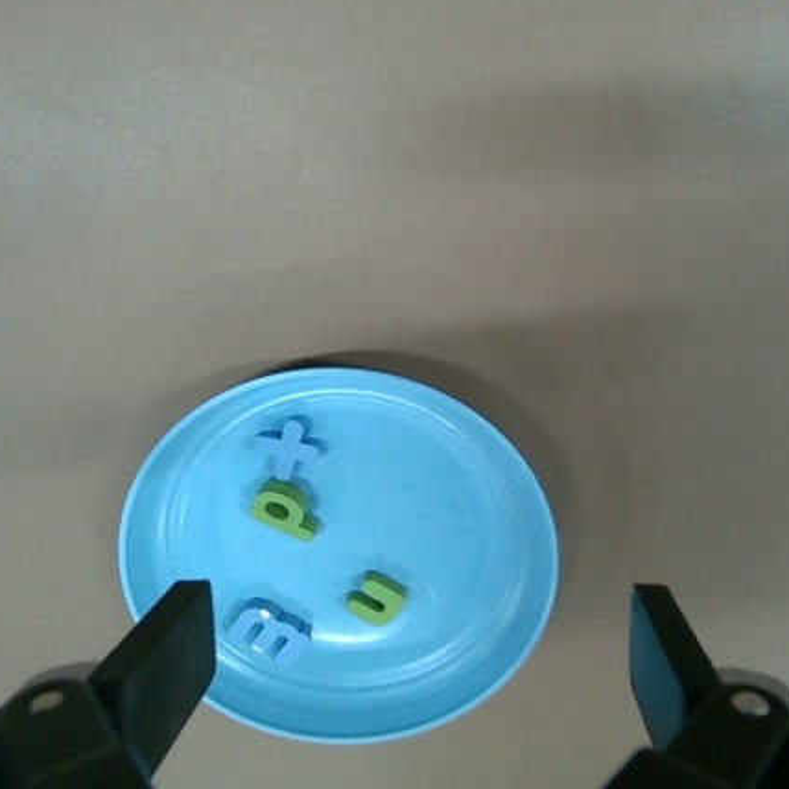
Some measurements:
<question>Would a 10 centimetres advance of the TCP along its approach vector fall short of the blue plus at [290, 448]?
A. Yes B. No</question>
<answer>A.</answer>
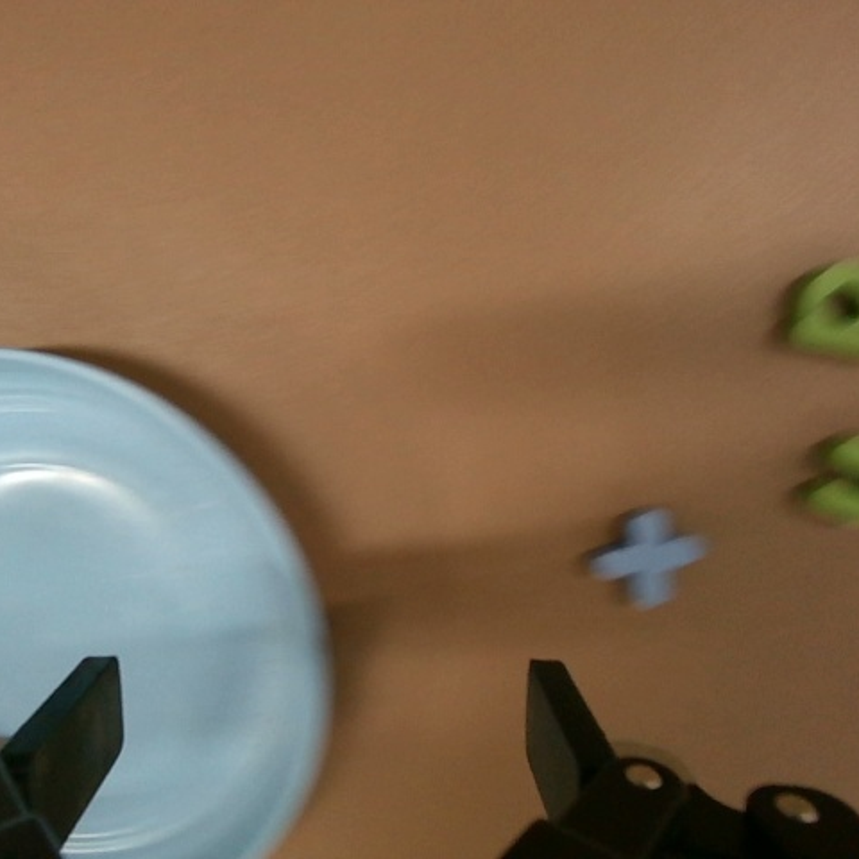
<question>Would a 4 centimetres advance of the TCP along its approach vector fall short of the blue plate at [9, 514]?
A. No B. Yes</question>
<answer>B.</answer>
